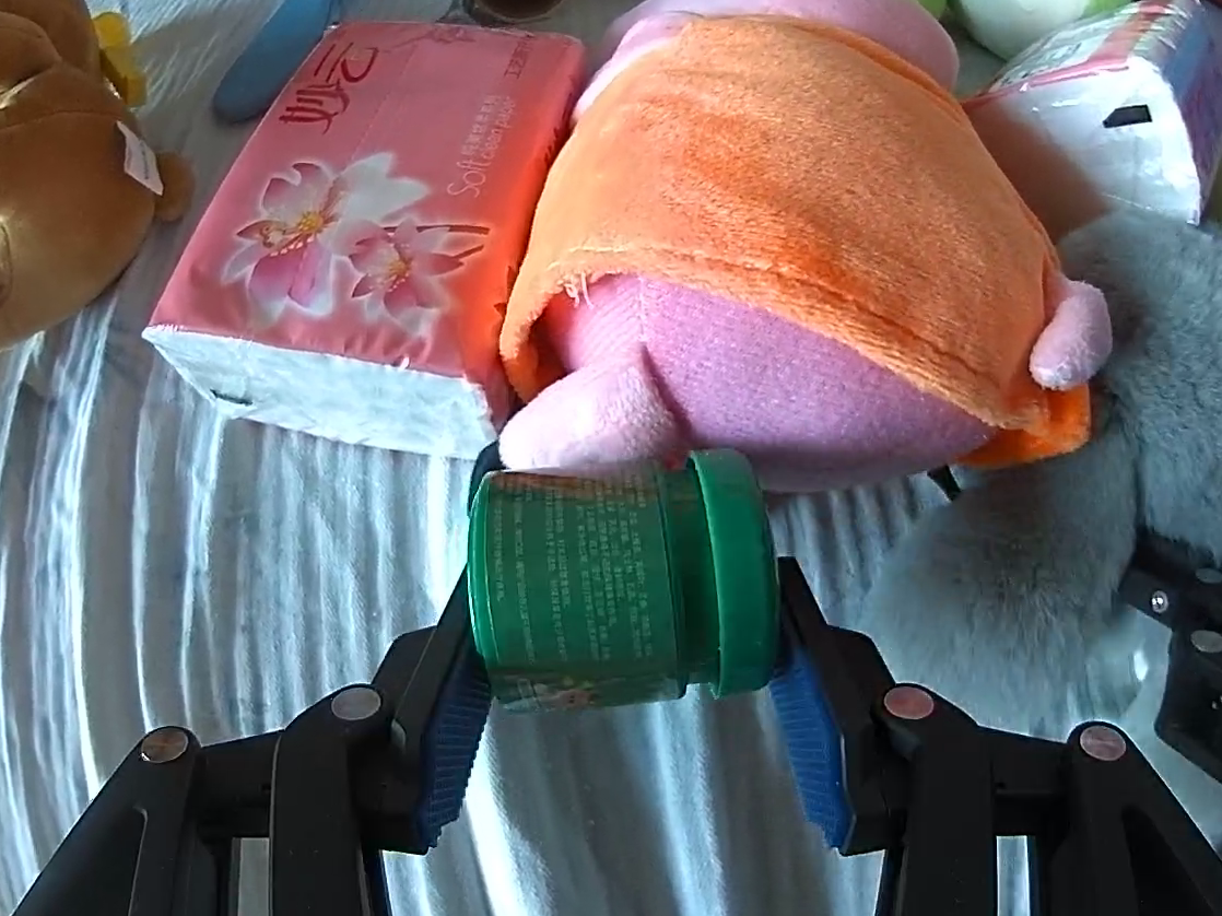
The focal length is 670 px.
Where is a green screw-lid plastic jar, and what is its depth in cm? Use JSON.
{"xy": [625, 589], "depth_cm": 8.8}
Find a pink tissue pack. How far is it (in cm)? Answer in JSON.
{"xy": [333, 298], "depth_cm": 12.9}
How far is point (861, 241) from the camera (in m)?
0.092
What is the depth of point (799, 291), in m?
0.088
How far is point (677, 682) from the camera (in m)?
0.088
